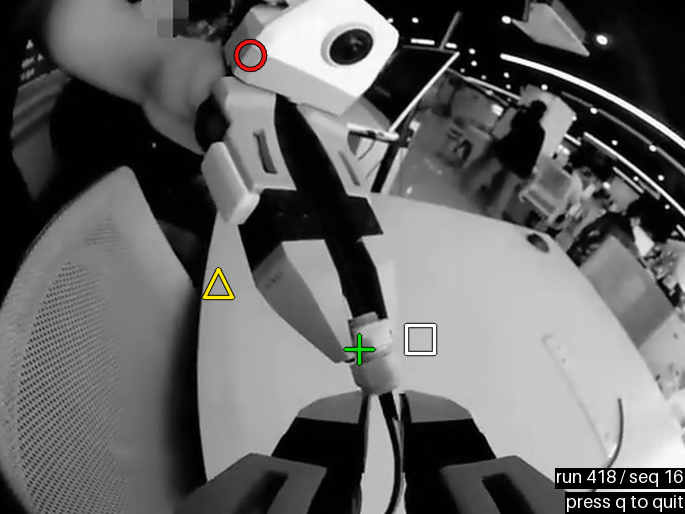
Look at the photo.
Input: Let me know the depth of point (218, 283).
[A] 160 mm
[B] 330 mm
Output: [B]
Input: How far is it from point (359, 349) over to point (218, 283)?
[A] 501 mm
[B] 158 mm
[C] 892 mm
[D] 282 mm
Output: [D]
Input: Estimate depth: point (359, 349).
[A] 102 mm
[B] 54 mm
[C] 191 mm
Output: [A]
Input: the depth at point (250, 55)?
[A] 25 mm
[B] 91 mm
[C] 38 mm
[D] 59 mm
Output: [B]
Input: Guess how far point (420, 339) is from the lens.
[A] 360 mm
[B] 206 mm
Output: [A]
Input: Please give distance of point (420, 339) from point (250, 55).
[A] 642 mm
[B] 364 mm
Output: [B]
